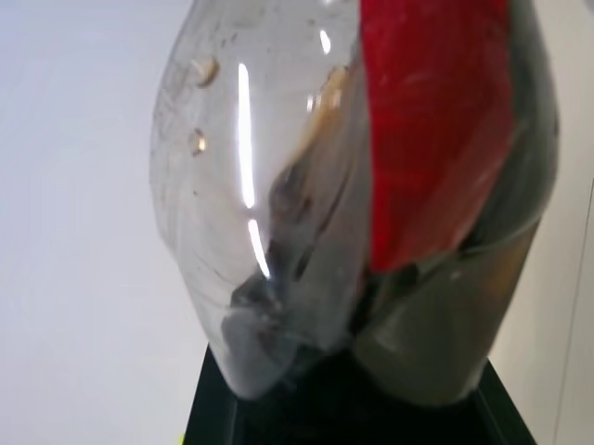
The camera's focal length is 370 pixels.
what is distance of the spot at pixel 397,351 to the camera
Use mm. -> Its depth is about 68 millimetres.
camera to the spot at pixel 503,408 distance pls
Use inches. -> About 2.6 inches from the camera.
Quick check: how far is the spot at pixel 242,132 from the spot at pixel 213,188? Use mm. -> Around 33 millimetres, point to point.
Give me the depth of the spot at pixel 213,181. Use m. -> It's 0.186 metres away.
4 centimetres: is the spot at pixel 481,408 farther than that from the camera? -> Yep
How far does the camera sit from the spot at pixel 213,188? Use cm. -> The spot at pixel 213,188 sits about 18.6 centimetres away.
